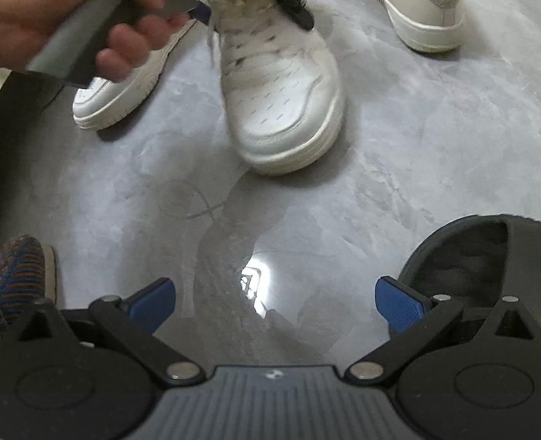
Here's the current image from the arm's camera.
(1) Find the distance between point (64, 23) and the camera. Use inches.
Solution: 4.3 inches
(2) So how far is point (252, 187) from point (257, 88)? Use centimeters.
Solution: 7.6 centimeters
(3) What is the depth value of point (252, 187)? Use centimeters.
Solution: 24.4 centimeters
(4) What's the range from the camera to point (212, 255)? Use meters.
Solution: 0.234 meters
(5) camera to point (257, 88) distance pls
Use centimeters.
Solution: 21.1 centimeters
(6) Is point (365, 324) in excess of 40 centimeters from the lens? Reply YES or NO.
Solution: NO
